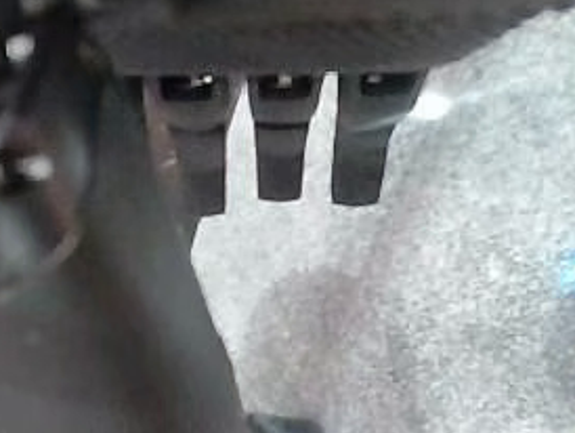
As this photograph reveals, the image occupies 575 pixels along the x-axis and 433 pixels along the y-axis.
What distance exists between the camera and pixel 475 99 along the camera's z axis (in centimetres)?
49.7

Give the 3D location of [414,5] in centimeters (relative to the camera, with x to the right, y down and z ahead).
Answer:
(1.0, -1.7, 5.5)

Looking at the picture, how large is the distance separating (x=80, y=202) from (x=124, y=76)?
1.7cm

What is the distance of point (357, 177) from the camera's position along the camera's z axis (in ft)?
0.512

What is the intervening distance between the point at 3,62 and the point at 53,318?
0.072 ft

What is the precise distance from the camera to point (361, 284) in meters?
0.546

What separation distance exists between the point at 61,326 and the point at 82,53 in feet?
0.080

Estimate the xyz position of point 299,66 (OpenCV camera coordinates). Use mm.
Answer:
(1, -15, 66)

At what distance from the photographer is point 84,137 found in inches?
2.09

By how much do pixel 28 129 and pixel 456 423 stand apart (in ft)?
1.630

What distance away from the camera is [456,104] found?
0.505 metres

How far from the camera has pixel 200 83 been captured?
111mm

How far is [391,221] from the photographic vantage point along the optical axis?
20.98 inches

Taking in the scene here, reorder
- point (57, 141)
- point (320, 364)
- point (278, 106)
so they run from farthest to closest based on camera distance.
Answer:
point (320, 364)
point (278, 106)
point (57, 141)

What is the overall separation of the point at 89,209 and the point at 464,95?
1.577 feet

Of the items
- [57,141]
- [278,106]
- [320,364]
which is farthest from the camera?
[320,364]

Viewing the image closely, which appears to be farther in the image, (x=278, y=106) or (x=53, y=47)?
(x=278, y=106)

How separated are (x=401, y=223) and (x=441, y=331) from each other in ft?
0.296

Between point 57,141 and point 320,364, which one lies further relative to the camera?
point 320,364

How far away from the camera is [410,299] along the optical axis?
20.46 inches

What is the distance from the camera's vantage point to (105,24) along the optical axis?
0.055m

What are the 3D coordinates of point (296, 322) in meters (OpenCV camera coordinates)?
(0.007, 0.098, 0.583)
